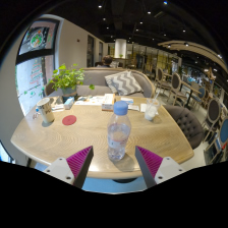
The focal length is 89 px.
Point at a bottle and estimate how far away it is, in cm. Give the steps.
Pixel: (119, 132)
Edge pixels: (107, 131), (129, 131)
Apparent span = 129 - 107 = 22 px
Real span ~ 5.6 cm
Distance = focal length * real span / apparent span = 89 * 5.6 / 22 = 22.7 cm
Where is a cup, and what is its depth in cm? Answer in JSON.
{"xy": [151, 111], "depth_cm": 47.7}
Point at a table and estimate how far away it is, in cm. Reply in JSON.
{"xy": [61, 137], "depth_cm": 35.1}
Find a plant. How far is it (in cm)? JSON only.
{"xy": [67, 80], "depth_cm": 54.1}
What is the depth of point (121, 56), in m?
4.213
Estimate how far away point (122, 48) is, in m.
4.089
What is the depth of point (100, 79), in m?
1.536
